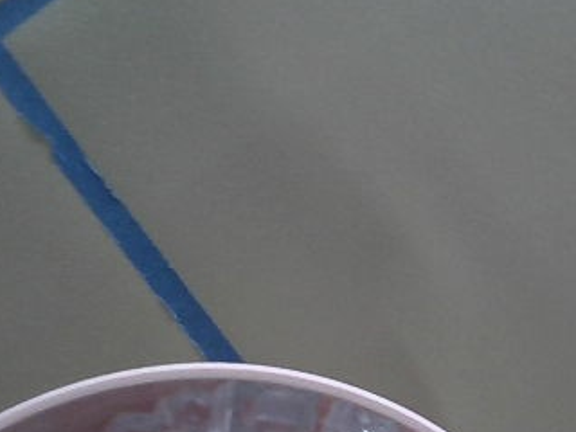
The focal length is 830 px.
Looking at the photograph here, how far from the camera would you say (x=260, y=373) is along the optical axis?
0.619ft

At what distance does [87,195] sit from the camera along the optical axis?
29.0cm

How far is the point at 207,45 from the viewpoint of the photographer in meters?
0.29

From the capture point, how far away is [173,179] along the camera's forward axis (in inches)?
11.40

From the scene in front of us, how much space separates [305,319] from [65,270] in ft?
0.27

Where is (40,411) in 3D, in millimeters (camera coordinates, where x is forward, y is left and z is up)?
(188, 56, -44)

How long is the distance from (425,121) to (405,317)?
0.07 m

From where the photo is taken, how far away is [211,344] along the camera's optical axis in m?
0.29

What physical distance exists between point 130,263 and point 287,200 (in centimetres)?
5.8

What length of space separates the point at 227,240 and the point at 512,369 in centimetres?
10.9

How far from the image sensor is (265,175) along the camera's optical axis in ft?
0.95

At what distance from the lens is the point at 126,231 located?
289mm

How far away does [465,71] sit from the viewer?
290 mm

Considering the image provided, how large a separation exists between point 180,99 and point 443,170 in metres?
0.09

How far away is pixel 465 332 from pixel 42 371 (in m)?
0.15

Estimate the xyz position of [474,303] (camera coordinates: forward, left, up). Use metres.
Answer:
(0.287, -0.065, -0.030)

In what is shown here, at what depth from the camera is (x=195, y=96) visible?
291mm

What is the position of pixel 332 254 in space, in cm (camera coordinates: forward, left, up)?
(28.8, -1.5, -1.3)
